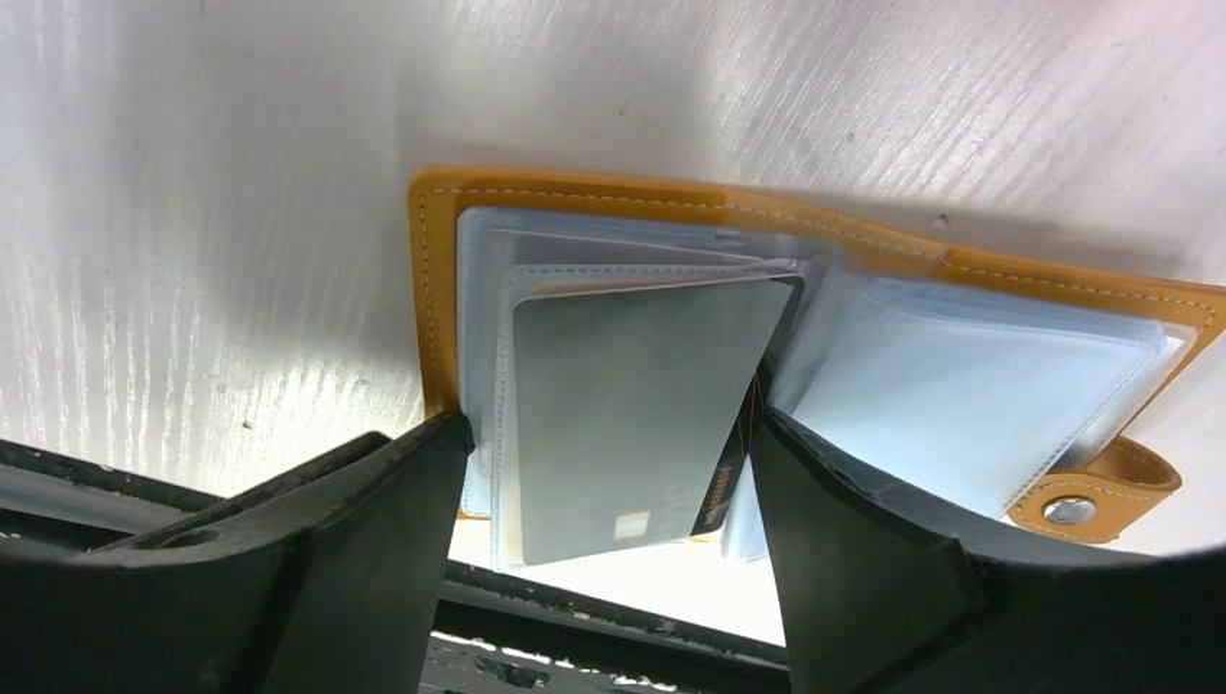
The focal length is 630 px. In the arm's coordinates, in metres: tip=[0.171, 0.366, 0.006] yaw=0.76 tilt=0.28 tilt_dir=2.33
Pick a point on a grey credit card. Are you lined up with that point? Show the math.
Grey credit card: at (636, 360)
Where the gripper would land: (603, 419)
Error right in the picture ≈ 0.007 m
Error up in the picture ≈ 0.022 m
Picture right, in the arm's axes = (cos(yaw), sin(yaw)) = (cos(0.76), sin(0.76)) = (0.725, 0.689)
Picture up, in the arm's axes = (-sin(yaw), cos(yaw)) = (-0.689, 0.725)
Move = error right · picture right + error up · picture up = 0.007 · (0.725, 0.689) + 0.022 · (-0.689, 0.725) = (-0.010, 0.021) m
New position = tip + move = (0.171, 0.366) + (-0.010, 0.021) = (0.161, 0.387) m
Distance to move = √((-0.010)² + 0.021²) = 0.023 m
Lined up (within 0.02 m)? 0.023 ≥ 0.02, so no
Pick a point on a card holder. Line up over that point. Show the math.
Card holder: at (457, 188)
Where the gripper would land: (603, 419)
Error right in the picture ≈ -0.027 m
Error up in the picture ≈ 0.057 m
Picture right, in the arm's axes = (cos(yaw), sin(yaw)) = (cos(0.76), sin(0.76)) = (0.725, 0.689)
Picture up, in the arm's axes = (-sin(yaw), cos(yaw)) = (-0.689, 0.725)
Move = error right · picture right + error up · picture up = -0.027 · (0.725, 0.689) + 0.057 · (-0.689, 0.725) = (-0.059, 0.023) m
New position = tip + move = (0.171, 0.366) + (-0.059, 0.023) = (0.112, 0.389) m
Distance to move = √((-0.059)² + 0.023²) = 0.063 m
Lined up before the move (within 0.02 m)? 0.063 ≥ 0.02, so no
